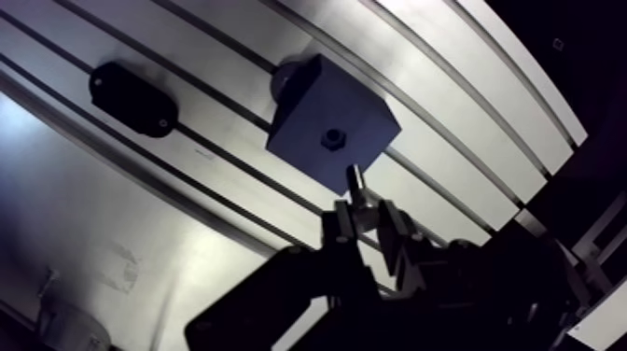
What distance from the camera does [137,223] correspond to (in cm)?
39.0

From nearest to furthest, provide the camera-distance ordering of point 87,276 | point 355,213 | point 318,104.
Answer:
1. point 355,213
2. point 318,104
3. point 87,276

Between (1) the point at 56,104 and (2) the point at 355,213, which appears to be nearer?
(2) the point at 355,213

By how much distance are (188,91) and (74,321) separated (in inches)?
17.37

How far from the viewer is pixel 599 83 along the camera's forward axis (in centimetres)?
68.9

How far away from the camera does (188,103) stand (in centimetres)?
32.8

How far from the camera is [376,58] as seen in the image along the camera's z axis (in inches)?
11.80

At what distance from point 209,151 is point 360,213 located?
0.731ft

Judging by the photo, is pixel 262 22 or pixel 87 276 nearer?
pixel 262 22

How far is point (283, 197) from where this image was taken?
1.240 ft

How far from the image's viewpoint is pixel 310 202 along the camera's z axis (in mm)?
387

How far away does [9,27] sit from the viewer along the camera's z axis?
10.94 inches

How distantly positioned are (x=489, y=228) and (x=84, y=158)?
488mm

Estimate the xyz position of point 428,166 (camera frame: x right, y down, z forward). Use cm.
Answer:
(13.2, -1.3, 35.2)

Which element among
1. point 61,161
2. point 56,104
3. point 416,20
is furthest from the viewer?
point 61,161

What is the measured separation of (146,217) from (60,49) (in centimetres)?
21.5

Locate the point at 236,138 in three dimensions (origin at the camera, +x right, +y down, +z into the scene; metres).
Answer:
(-0.062, -0.040, 0.346)

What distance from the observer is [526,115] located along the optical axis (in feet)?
1.04

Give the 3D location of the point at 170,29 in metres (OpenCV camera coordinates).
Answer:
(-0.118, -0.136, 0.290)

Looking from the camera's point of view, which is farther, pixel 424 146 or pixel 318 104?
pixel 424 146

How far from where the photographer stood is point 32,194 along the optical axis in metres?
0.38

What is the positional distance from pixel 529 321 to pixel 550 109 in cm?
32.5

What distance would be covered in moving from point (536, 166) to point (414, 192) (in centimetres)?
15.5
